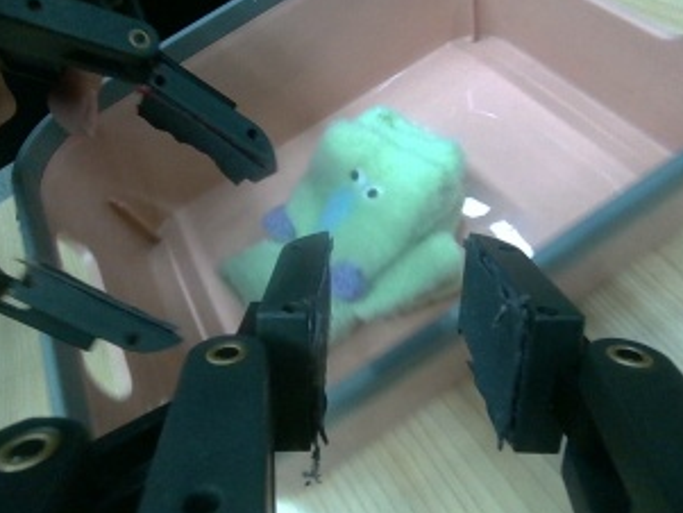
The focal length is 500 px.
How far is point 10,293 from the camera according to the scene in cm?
11.4

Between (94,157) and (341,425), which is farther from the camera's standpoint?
(94,157)

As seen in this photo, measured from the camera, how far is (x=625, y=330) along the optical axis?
0.199 metres

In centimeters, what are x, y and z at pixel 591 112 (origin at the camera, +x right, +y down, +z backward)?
(12.9, -7.5, -25.2)

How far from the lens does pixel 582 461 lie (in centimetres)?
6.7

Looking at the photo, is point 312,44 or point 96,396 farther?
point 312,44

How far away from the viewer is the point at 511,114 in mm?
265

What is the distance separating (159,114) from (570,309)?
0.119 metres

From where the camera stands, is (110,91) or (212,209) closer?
(110,91)

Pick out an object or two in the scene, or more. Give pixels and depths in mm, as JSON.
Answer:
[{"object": "green glove", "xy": [380, 209], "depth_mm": 194}]

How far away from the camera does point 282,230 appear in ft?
0.716

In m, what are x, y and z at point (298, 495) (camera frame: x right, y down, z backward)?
(-0.017, 0.097, -0.201)

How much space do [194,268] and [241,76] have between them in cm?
10.5

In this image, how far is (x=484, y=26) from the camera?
29.2 cm

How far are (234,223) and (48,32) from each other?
164mm

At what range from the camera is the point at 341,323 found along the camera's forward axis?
20.4 cm

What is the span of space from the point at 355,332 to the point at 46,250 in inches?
5.15

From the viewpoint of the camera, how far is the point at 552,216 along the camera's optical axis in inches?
9.05
